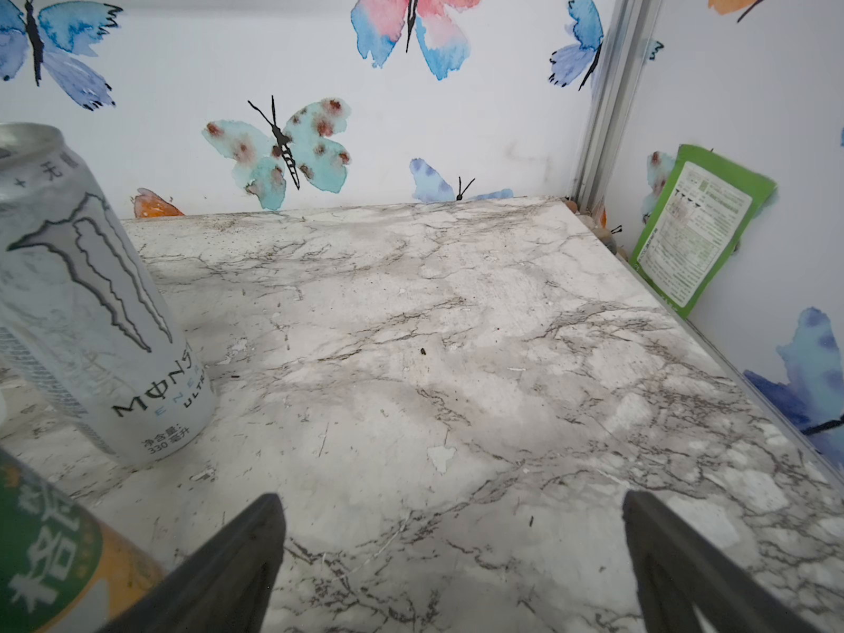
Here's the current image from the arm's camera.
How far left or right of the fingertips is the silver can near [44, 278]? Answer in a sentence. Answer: Measured left/right from the fingertips, the silver can near [44, 278] sits 14.4 centimeters to the left.
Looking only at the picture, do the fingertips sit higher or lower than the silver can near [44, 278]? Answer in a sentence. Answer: The fingertips are lower in the picture.
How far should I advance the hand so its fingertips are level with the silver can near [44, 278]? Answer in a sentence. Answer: Along the tool axis, the silver can near [44, 278] sits beyond the tool tip by 5.4 centimeters.
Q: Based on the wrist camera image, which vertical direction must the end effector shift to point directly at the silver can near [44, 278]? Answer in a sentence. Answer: In the wrist camera image, pointing straight at the silver can near [44, 278] requires the gripper to move up.
